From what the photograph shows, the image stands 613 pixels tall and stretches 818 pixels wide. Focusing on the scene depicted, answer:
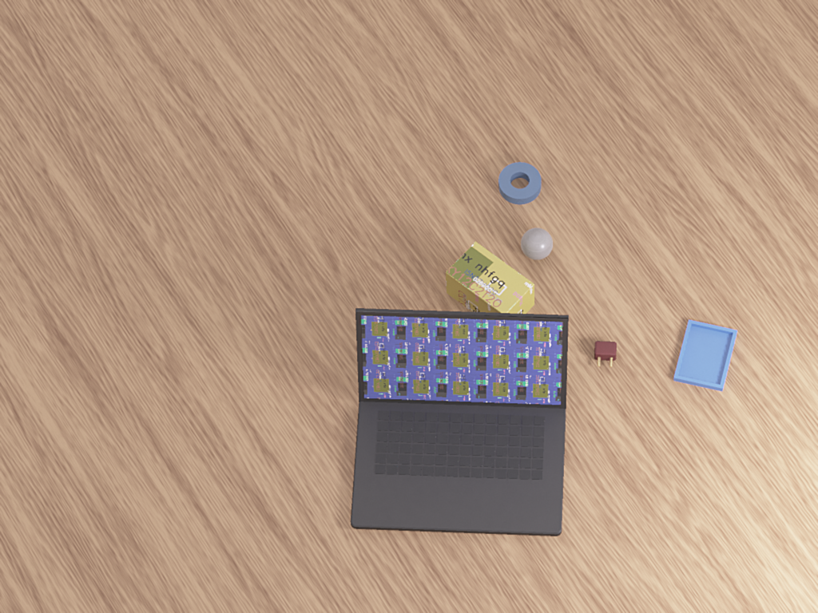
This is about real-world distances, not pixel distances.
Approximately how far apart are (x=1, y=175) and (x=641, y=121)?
1069 mm

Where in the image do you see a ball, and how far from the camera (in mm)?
(537, 243), 5137 mm

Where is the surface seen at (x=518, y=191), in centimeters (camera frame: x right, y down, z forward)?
(18.1, -18.8, 522.0)

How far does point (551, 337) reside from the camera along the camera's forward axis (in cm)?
492.4

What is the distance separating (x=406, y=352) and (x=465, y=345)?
9.5cm

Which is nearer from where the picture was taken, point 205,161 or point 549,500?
point 549,500

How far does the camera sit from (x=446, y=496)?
16.300ft

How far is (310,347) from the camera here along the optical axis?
201.41 inches

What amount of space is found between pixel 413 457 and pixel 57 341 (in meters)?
0.618

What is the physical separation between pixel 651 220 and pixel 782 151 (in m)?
0.256

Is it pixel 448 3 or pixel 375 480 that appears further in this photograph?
pixel 448 3

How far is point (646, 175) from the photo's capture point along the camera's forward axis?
5249mm

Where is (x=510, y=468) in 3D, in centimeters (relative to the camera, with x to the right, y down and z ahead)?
(16.0, 25.5, 498.7)

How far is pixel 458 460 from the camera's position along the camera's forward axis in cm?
499.7

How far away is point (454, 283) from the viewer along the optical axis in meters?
5.103

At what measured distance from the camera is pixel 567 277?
5162 mm

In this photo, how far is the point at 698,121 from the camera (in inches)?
208.49
